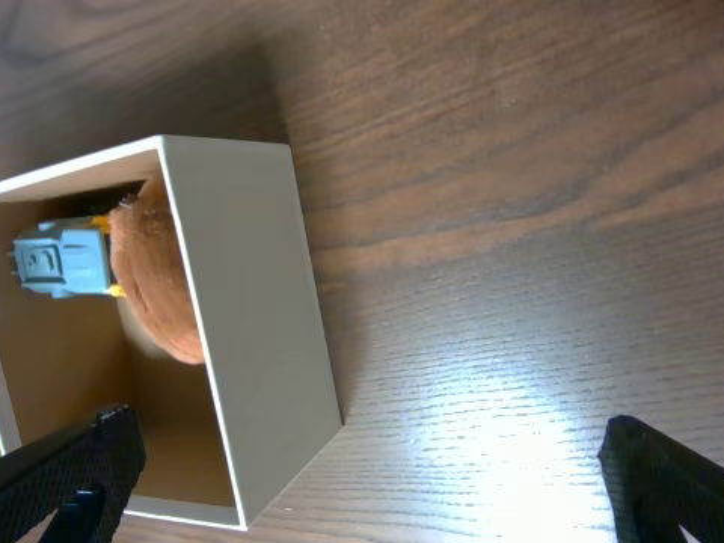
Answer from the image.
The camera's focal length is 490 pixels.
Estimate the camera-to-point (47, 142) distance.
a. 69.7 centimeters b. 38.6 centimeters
b
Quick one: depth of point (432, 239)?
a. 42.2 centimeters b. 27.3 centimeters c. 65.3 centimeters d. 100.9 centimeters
b
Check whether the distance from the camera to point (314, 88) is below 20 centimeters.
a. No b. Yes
a
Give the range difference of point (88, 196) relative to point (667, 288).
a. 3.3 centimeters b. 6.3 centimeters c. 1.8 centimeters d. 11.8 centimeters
d
